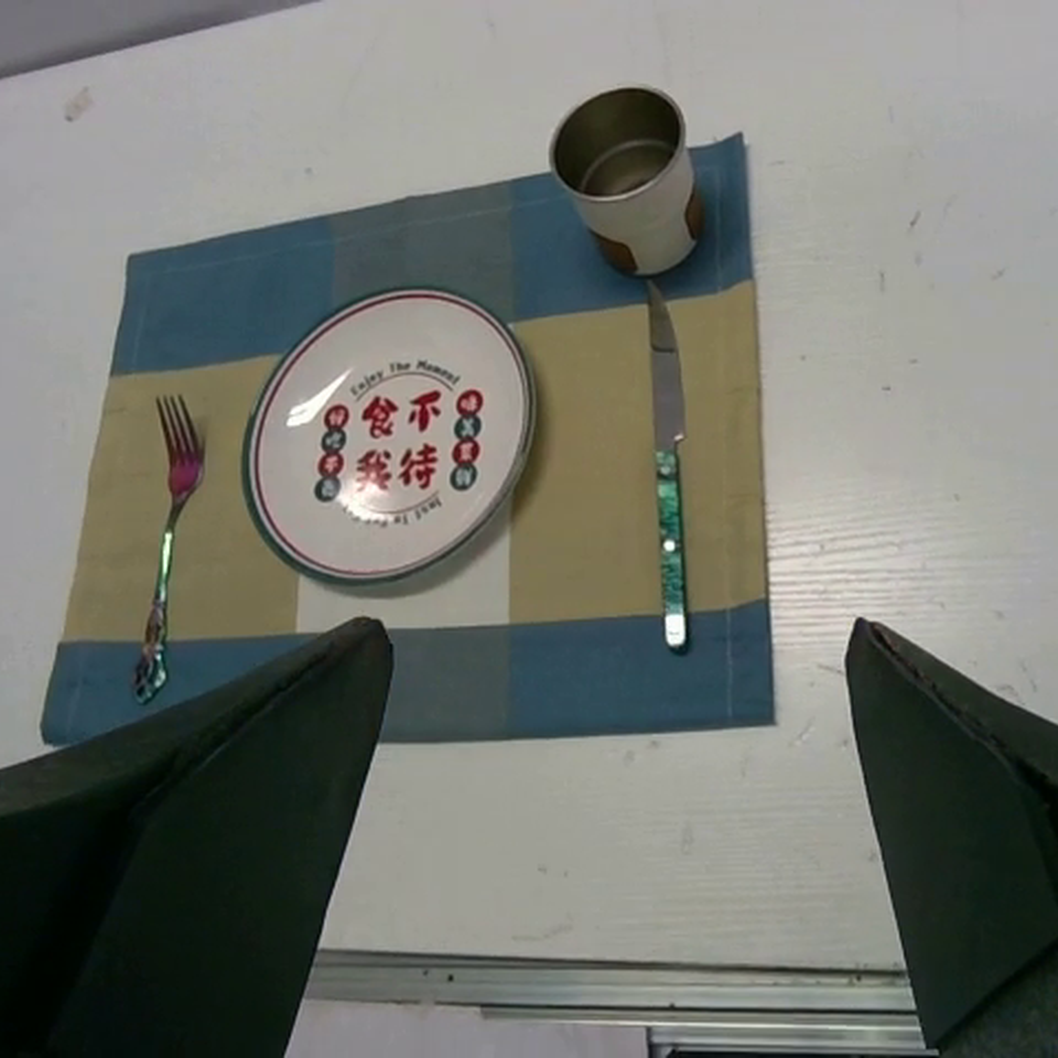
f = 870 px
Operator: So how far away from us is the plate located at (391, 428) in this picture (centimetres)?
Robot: I'd say 55.2 cm.
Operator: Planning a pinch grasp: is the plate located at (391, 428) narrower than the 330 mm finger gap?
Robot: Yes
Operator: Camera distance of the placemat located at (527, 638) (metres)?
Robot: It's roughly 0.491 m from the lens.
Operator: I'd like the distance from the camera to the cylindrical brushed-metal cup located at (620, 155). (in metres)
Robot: About 0.528 m.
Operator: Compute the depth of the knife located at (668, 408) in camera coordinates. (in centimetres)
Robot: 51.1 cm from the camera.
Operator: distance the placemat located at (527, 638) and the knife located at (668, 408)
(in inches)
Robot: Roughly 6.2 in.
